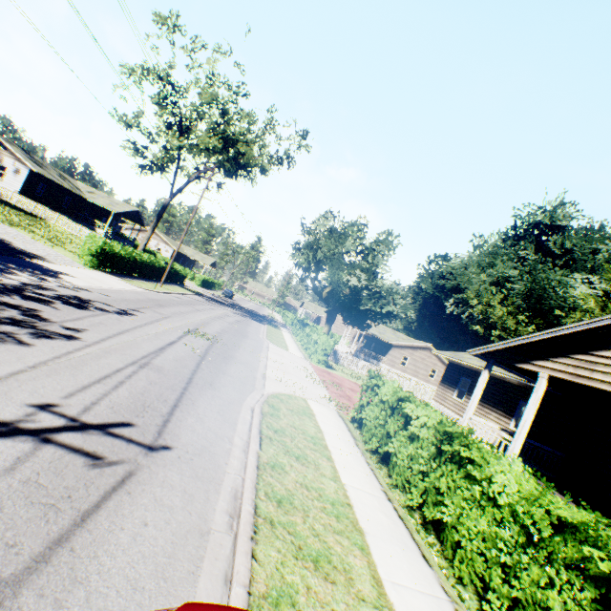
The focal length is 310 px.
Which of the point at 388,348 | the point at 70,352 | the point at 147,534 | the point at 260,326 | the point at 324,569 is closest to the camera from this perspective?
the point at 147,534

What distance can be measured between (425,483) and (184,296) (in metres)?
27.1

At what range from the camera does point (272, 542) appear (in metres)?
4.04

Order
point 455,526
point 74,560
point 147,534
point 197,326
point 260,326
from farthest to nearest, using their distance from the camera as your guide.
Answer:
point 260,326, point 197,326, point 455,526, point 147,534, point 74,560

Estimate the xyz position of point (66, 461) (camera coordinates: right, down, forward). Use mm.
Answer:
(-3131, 2044, 4000)

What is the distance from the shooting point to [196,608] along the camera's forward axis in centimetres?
208

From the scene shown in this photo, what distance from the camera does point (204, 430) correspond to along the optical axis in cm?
636

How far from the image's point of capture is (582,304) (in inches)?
1524

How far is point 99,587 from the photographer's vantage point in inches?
110

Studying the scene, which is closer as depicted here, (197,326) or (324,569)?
(324,569)

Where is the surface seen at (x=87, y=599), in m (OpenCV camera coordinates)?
(-1.90, 2.56, 2.66)

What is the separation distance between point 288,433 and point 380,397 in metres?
3.51

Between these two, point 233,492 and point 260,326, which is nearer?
point 233,492

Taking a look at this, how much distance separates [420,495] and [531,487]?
9.12ft

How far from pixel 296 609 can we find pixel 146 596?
1544 millimetres

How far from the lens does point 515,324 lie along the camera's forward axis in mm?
48000

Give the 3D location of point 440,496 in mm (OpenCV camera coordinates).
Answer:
(2707, 3835, 6121)

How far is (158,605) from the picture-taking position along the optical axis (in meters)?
2.86

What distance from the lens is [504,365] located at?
12.7 metres

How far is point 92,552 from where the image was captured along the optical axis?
3053 millimetres

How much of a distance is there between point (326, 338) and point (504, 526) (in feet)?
58.1

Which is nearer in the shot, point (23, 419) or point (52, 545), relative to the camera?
point (52, 545)

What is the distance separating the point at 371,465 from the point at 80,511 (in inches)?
260
